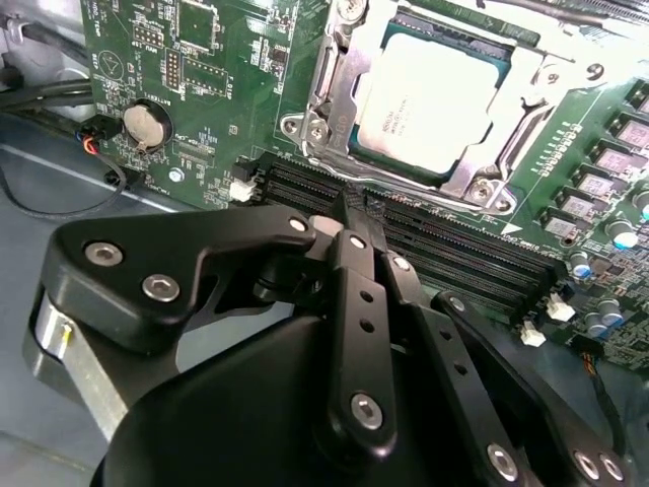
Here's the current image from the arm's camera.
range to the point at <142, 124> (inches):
7
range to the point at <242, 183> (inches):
7
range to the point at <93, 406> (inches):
3
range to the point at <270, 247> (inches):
4
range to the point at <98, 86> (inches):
7
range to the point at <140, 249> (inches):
3
